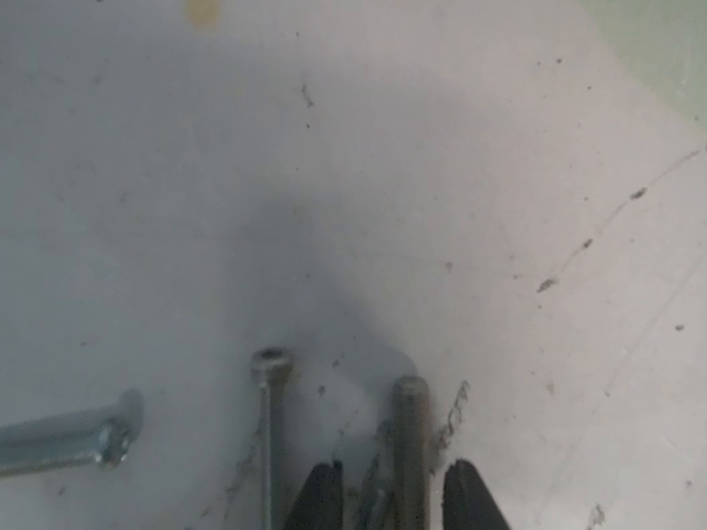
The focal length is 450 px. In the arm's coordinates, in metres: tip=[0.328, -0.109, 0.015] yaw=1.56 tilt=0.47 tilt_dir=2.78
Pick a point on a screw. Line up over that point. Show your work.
Screw: at (409, 445)
Going straight down, the gripper lands at: (389, 459)
Gap right in the picture ≈ 0.004 m
Gap up in the picture ≈ 0.003 m
Picture right, in the arm's axes = (cos(yaw), sin(yaw)) = (cos(1.56), sin(1.56)) = (0.011, 1.000)
Picture up, in the arm's axes = (-sin(yaw), cos(yaw)) = (-1.000, 0.011)
Move = gap right × picture right + gap up × picture up = 0.004 × (0.011, 1.000) + 0.003 × (-1.000, 0.011) = (-0.003, 0.004) m
New position = tip + move = (0.328, -0.109) + (-0.003, 0.004) = (0.325, -0.105) m
Distance to move = √((-0.003)² + 0.004²) = 0.005 m
Lined up before moving (within 0.02 m)? 0.005 < 0.02, so yes
